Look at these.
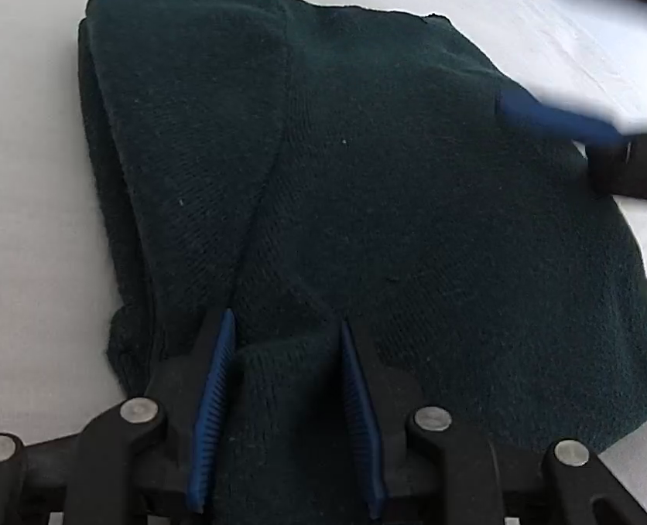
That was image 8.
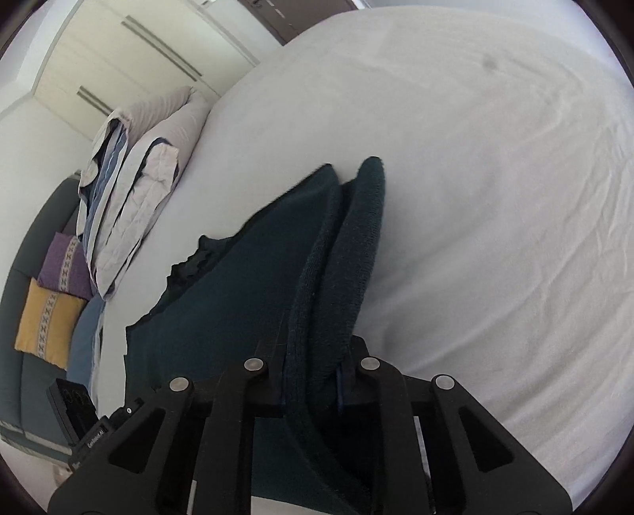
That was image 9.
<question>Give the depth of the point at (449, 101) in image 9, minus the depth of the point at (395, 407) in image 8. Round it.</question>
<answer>7 cm</answer>
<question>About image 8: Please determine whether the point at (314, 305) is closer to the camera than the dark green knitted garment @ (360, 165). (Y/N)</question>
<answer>Y</answer>
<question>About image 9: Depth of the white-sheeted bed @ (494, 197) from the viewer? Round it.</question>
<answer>approx. 12 cm</answer>
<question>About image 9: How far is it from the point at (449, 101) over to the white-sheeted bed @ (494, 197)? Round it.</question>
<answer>approx. 11 cm</answer>
